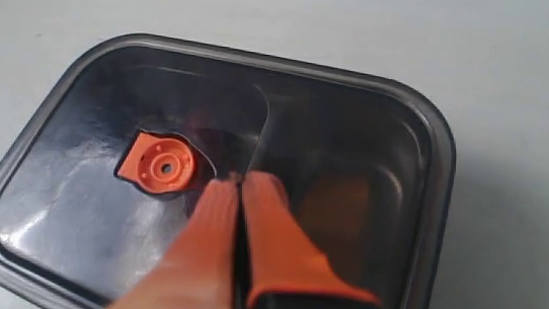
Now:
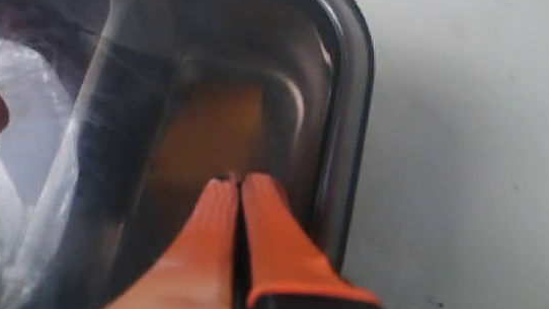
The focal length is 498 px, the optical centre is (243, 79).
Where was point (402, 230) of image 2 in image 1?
[484, 292]
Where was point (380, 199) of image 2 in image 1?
[465, 267]
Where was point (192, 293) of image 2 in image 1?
on the gripper
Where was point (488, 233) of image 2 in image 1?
out of view
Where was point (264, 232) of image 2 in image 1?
on the gripper
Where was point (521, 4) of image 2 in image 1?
out of view
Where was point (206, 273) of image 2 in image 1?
on the gripper
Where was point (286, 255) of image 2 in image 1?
on the gripper
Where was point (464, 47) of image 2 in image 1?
[530, 153]
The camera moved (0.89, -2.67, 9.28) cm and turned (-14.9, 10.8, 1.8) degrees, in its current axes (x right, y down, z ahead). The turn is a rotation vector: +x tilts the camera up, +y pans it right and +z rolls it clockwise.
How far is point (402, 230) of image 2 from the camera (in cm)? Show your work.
Same point in image 1: (484, 292)
Lens distortion: small
Corrected for the turn = (484, 292) rotated by (14.9, -10.8, -1.8) degrees = (368, 137)
Parallax in y = 137 - 230 = -93 px
Pixels from centre = 137 - 79 = 58 px
Depth = (focal length * move down - pixels from centre * move ahead) / parallax = (498 * (-2.67) - 58 * 9.28) / (-93) = (-1329.66 - 538.24) / (-93) = -1867.9 / (-93) = 20.1 cm
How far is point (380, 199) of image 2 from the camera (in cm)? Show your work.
Same point in image 1: (465, 267)
Lens distortion: small
Corrected for the turn = (465, 267) rotated by (14.9, -10.8, -1.8) degrees = (354, 118)
Parallax in y = 118 - 199 = -81 px
Pixels from centre = 118 - 79 = 39 px
Depth = (focal length * move down - pixels from centre * move ahead) / parallax = (498 * (-2.67) - 39 * 9.28) / (-81) = (-1329.66 - 361.92) / (-81) = -1691.58 / (-81) = 20.9 cm
